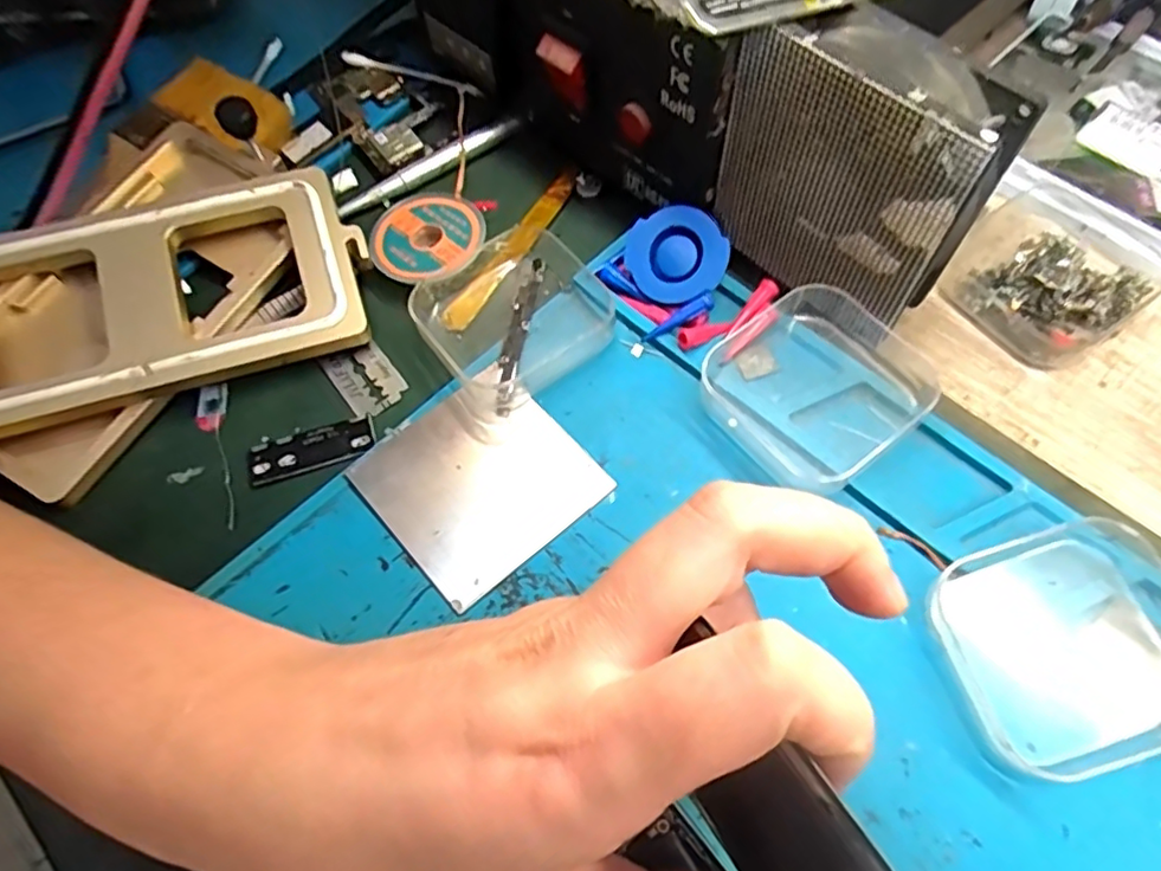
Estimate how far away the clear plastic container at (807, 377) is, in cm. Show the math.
Edge pixels: (744, 451), (883, 324)
Real span ≈ 6.4 cm
Span in the image = √((883 − 744)² + (451 − 324)²) = 188 px
Focal length ≈ 680 px
Distance = focal length × real span / span in the image = 680 × 6.4 / 188 = 23.1 cm
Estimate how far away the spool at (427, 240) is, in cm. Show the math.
Edge pixels: (369, 240), (484, 239)
Real span ≈ 4.5 cm
Span in the image = √((484 − 369)² + (240 − 239)²) = 115 px
Distance = focal length × real span / span in the image = 680 × 4.5 / 115 = 26.6 cm
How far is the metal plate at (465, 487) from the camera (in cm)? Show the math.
Edge pixels: (400, 544), (554, 419)
Real span ≈ 6.8 cm
Span in the image = √((554 − 400)² + (544 − 419)²) = 198 px
Distance = focal length × real span / span in the image = 680 × 6.8 / 198 = 23.4 cm
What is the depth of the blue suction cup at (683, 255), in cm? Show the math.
Edge pixels: (623, 253), (730, 253)
Real span ≈ 3.9 cm
Span in the image = 730 − 623 = 107 px
Distance = focal length × real span / span in the image = 680 × 3.9 / 107 = 24.8 cm
